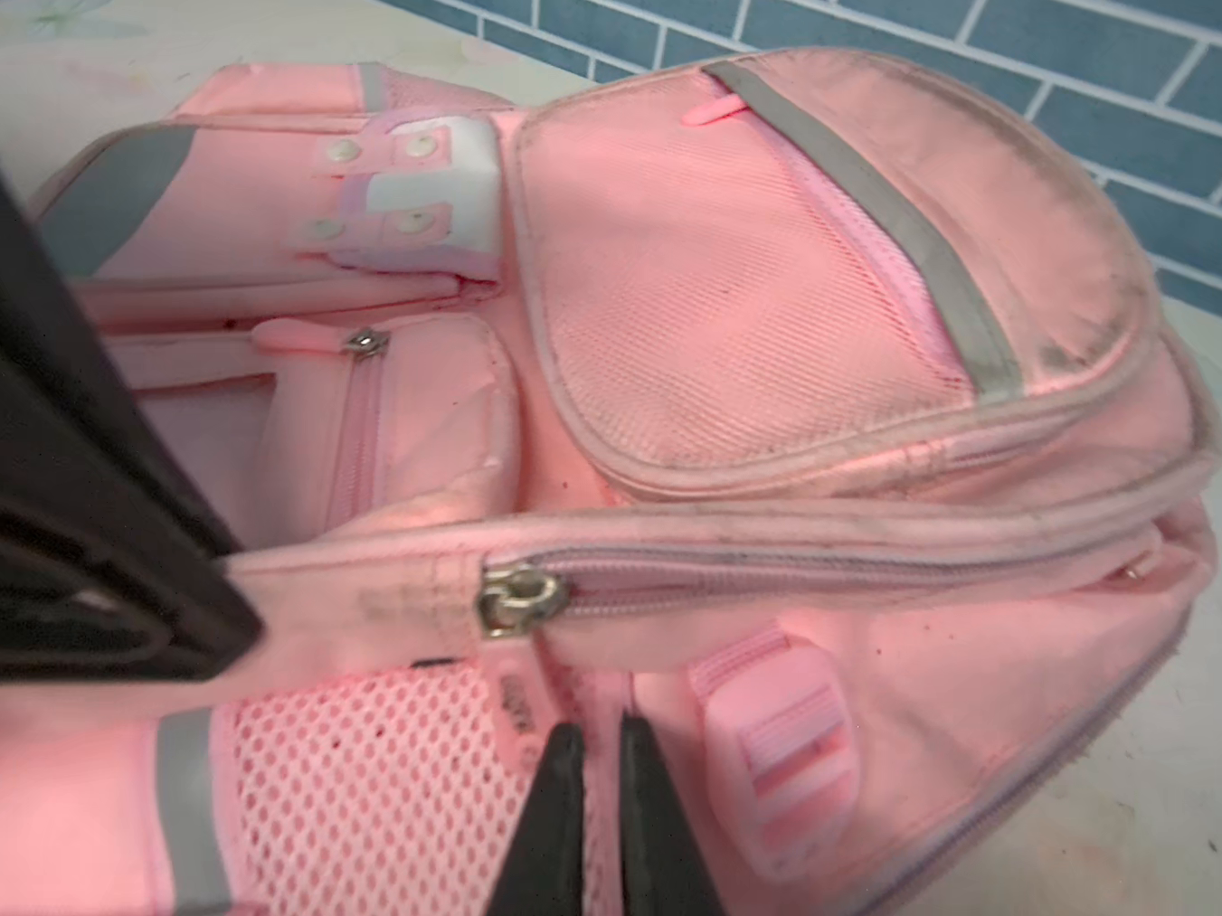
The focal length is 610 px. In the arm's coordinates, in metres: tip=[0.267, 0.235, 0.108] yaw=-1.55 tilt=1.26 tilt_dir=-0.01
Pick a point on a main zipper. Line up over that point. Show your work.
Main zipper: pixel (837, 572)
Where the gripper would land: (583, 756)
Error right in the picture ~ 0.044 m
Error up in the picture ~ 0.024 m
Picture right, in the arm's axes = (cos(yaw), sin(yaw)) = (cos(-1.55), sin(-1.55)) = (0.021, -1.000)
Picture up, in the arm's axes = (-sin(yaw), cos(yaw)) = (1.000, 0.021)
Move = error right * picture right + error up * picture up = 0.044 * (0.021, -1.000) + 0.024 * (1.000, 0.021) = (0.025, -0.043) m
Goal = tip + move = (0.267, 0.235) + (0.025, -0.043) = (0.292, 0.192) m
Distance to move = sqrt(0.025**2 + (-0.043)**2) = 0.050 m
Lined up already (within 0.02 m)? 0.050 >= 0.02, so no
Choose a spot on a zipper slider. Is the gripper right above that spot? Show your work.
Zipper slider: pixel (516, 599)
Where the gripper would land: (583, 756)
Error right in the picture ~ -0.013 m
Error up in the picture ~ 0.016 m
Picture right, in the arm's axes = (cos(yaw), sin(yaw)) = (cos(-1.55), sin(-1.55)) = (0.021, -1.000)
Picture up, in the arm's axes = (-sin(yaw), cos(yaw)) = (1.000, 0.021)
Move = error right * picture right + error up * picture up = -0.013 * (0.021, -1.000) + 0.016 * (1.000, 0.021) = (0.016, 0.013) m
Goal = tip + move = (0.267, 0.235) + (0.016, 0.013) = (0.283, 0.248) m
Distance to move = sqrt(0.016**2 + 0.013**2) = 0.021 m
Lined up (within 0.02 m)? 0.021 >= 0.02, so no
